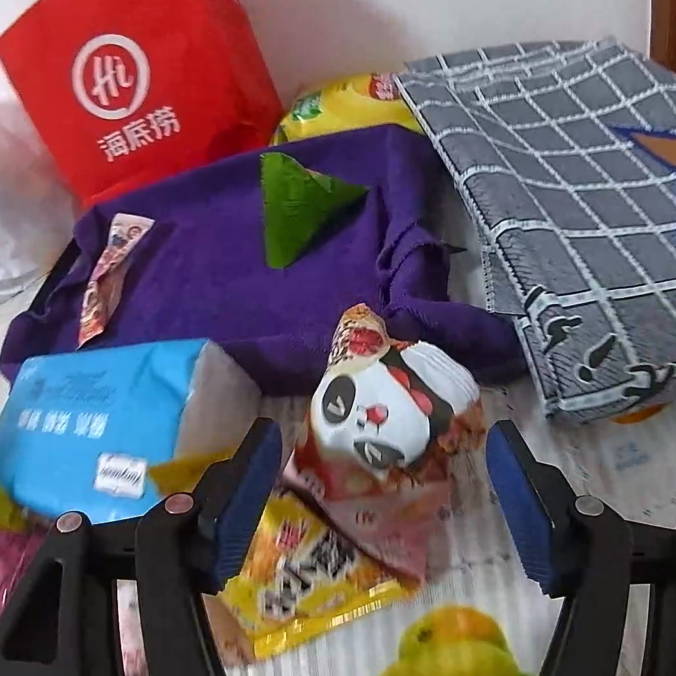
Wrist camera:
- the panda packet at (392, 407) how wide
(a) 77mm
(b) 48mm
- (b)
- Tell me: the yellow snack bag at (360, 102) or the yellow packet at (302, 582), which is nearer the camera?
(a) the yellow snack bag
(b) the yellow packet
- (b)
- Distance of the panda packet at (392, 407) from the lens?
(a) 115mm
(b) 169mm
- (a)
